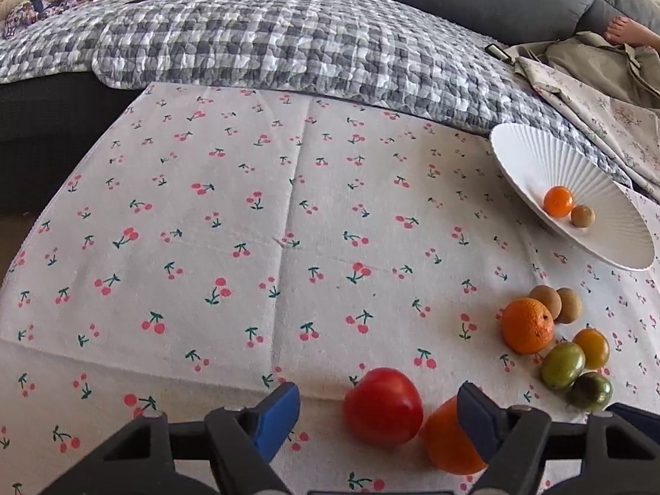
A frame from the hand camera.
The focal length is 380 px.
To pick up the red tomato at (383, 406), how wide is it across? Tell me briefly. Best guess: 3.8 cm.
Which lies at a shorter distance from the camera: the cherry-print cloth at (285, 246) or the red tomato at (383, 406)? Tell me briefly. The red tomato is closer.
